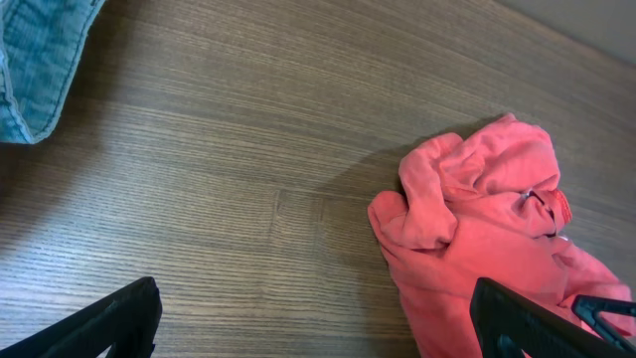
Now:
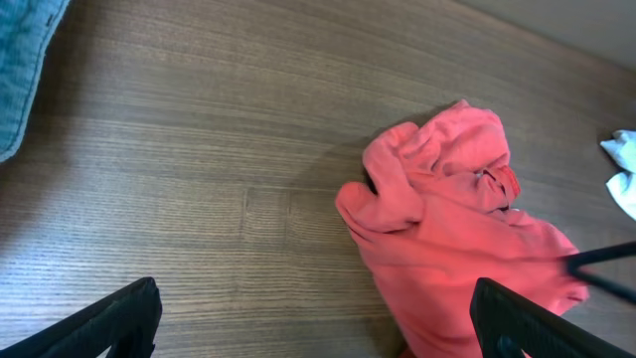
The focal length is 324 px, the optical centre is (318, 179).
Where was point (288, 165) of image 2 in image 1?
[323, 169]
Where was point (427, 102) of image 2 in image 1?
[472, 113]
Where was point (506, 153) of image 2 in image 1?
[556, 174]
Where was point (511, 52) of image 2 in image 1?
[564, 65]
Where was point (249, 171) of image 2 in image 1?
[283, 172]
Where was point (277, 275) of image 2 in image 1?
[304, 285]
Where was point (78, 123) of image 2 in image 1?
[113, 108]
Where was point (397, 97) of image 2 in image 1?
[441, 106]
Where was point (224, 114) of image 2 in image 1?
[261, 110]
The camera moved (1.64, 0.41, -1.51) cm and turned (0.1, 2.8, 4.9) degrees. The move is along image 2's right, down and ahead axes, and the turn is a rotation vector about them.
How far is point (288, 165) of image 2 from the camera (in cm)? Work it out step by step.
Match in image 1: (323, 169)
Lens distortion: small
With the camera's turn undone = (323, 169) rotated by (-0.1, -2.8, -4.9) degrees = (306, 170)
Shift in x = 306 − 288 = 18 px
Pixels from centre = 306 − 318 = -12 px
Depth = (focal length × move right − pixels from centre × move ahead) ÷ shift = (324 × 1.64 − (-12) × (-1.51)) ÷ 18 = (531.36 − 18.12) ÷ 18 = 513.24 ÷ 18 = 28.5 cm
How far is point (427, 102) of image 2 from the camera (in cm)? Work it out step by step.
Match in image 1: (472, 113)
Lens distortion: small
With the camera's turn undone = (472, 113) rotated by (-0.1, -2.8, -4.9) degrees = (447, 103)
Shift in x = 447 − 427 = 20 px
Pixels from centre = 447 − 318 = 129 px
Depth = (focal length × move right − pixels from centre × move ahead) ÷ shift = (324 × 1.64 − 129 × (-1.51)) ÷ 20 = (531.36 − (-194.79)) ÷ 20 = 726.15 ÷ 20 = 36.3 cm
